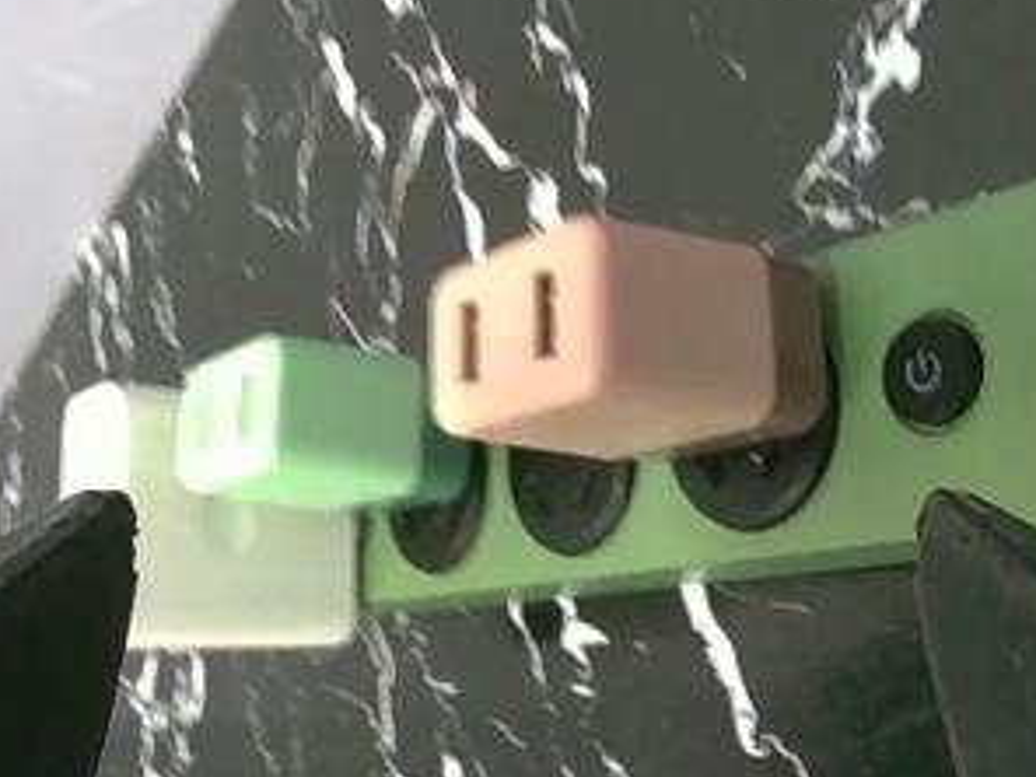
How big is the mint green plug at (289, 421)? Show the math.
Actual size ~ 5.7 cm
Edge pixels: (180, 406), (464, 447)
Apparent size = sqrt((464 - 180)**2 + (447 - 406)**2) = 287 px
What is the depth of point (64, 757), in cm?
12.8
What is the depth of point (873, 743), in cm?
22.8
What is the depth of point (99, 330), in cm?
54.4
